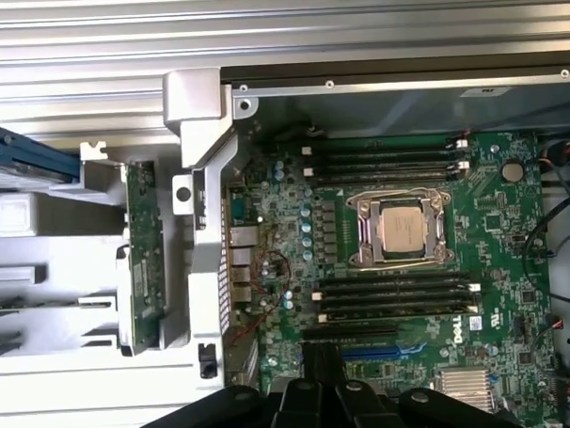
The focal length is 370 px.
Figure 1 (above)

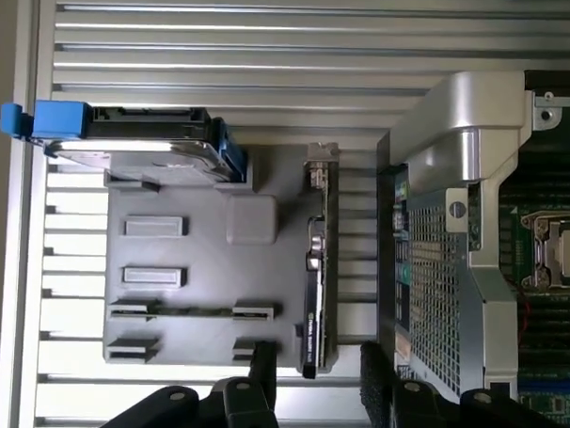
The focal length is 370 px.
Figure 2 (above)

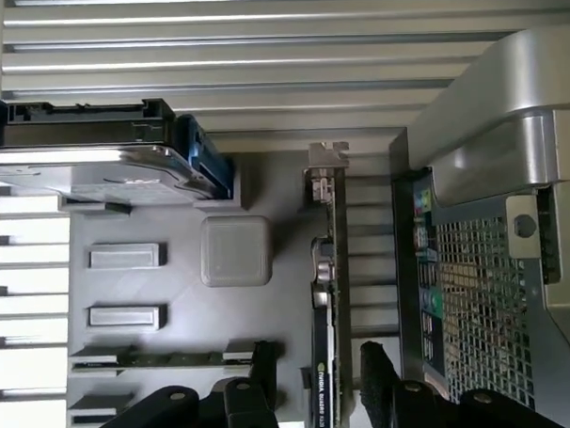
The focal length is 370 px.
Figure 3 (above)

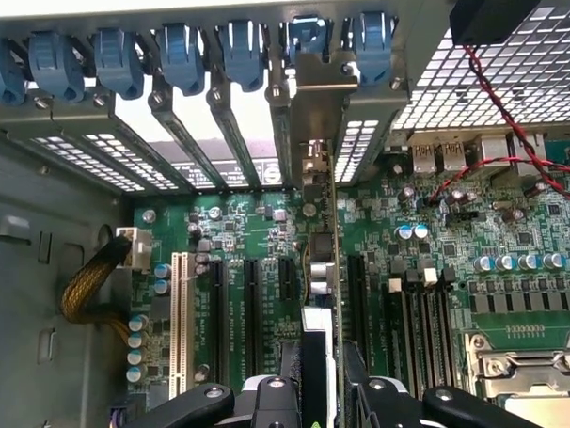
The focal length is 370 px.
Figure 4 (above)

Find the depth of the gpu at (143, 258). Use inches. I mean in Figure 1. around 12.5 inches
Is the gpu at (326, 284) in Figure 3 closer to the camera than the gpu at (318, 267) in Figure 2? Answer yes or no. yes
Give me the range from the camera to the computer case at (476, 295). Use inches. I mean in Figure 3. around 7.5 inches
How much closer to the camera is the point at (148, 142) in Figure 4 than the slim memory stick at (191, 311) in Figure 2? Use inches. 6.9 inches
